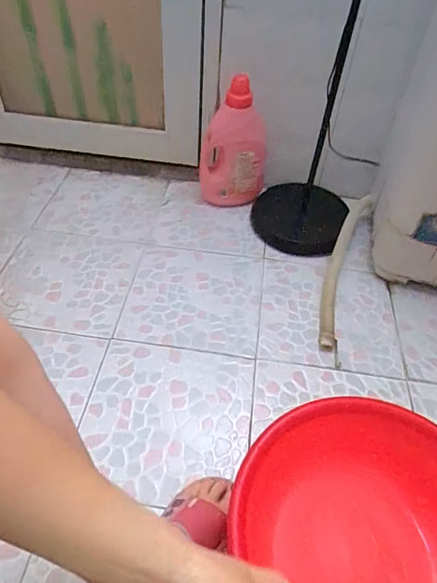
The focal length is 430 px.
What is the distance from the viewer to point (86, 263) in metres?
1.00

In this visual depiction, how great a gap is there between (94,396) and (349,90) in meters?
0.82

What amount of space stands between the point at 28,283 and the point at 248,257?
1.638ft

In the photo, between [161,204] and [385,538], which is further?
[161,204]

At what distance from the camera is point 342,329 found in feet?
3.00

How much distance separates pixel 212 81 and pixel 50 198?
0.53m

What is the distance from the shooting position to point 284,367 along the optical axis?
0.85 metres

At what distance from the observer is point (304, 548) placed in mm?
600

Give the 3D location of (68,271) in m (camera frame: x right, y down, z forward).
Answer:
(-0.341, -0.046, 0.986)

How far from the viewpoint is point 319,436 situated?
0.63 meters

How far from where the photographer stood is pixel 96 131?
1.11 meters

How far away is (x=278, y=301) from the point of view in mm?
959

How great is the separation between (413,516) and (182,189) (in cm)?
91.2

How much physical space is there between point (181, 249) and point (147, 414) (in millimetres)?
429

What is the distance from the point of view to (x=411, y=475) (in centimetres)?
61.0

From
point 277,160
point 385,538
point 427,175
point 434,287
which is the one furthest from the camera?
point 277,160

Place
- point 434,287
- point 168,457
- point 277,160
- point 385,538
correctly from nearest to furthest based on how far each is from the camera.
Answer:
1. point 385,538
2. point 168,457
3. point 434,287
4. point 277,160

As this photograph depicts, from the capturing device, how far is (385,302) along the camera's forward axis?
3.166ft

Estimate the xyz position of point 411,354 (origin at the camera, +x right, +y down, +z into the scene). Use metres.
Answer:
(0.390, 0.127, 0.875)

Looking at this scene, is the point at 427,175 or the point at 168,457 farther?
the point at 427,175

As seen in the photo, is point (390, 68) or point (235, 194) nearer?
point (390, 68)

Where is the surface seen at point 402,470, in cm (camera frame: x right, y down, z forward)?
(26.1, 25.5, 61.4)

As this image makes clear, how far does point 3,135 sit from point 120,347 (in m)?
0.71
